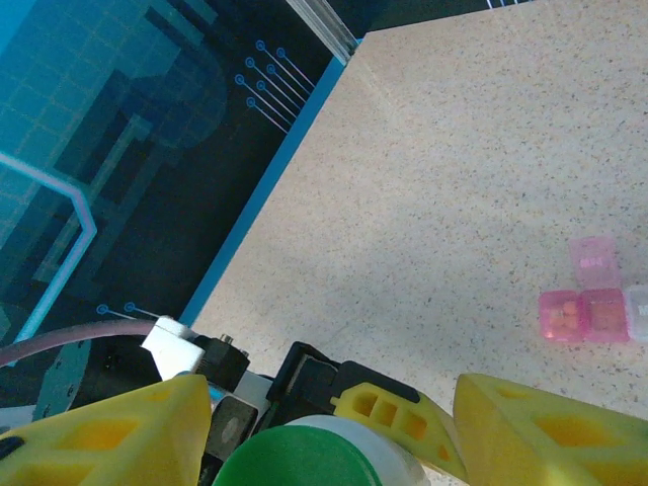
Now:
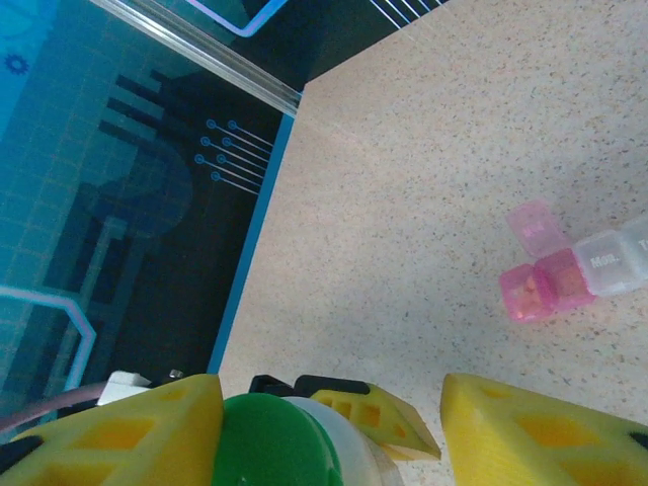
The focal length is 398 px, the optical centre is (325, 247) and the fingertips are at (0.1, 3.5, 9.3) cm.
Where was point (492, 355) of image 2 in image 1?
[508, 361]
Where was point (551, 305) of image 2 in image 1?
[584, 334]
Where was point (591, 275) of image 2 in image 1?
[634, 320]
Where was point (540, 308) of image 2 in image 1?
[570, 333]
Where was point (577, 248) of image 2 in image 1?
[628, 292]
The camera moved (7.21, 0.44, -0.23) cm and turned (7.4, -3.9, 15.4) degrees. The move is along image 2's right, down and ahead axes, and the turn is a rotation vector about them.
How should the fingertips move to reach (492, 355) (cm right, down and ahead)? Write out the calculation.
In image 1: (508, 361)
Lens distortion: small
With the camera's turn undone = (508, 361) rotated by (-7.4, 3.9, -15.4) degrees = (583, 362)
Shift in x = 583 - 492 = 91 px
Pixels from centre = 583 - 325 = 258 px
Depth = (focal length × move right - pixels from centre × move ahead) / shift = (398 × 7.21 - 258 × (-0.23)) / 91 = (2869.58 - (-59.34)) / 91 = 2928.92 / 91 = 32.2 cm
Right of the camera ≈ 13.6 cm
Down from the camera ≈ 8.9 cm
Offset = (right, down, depth) - fingertips = (13.6, 8.9, 32.2) - (0.1, 3.5, 9.3) = (13.5, 5.4, 22.9) cm
Between the fingers? no
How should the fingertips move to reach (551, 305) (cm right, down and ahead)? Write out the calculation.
In image 1: (584, 334)
Lens distortion: small
With the camera's turn undone = (584, 334) rotated by (-7.4, 3.9, -15.4) degrees = (654, 312)
Shift in x = 654 - 551 = 103 px
Pixels from centre = 654 - 325 = 329 px
Depth = (focal length × move right - pixels from centre × move ahead) / shift = (398 × 7.21 - 329 × (-0.23)) / 103 = (2869.58 - (-75.67)) / 103 = 2945.25 / 103 = 28.6 cm
Right of the camera ≈ 16.4 cm
Down from the camera ≈ 4.2 cm
Offset = (right, down, depth) - fingertips = (16.4, 4.2, 28.6) - (0.1, 3.5, 9.3) = (16.3, 0.7, 19.3) cm
Between the fingers? no
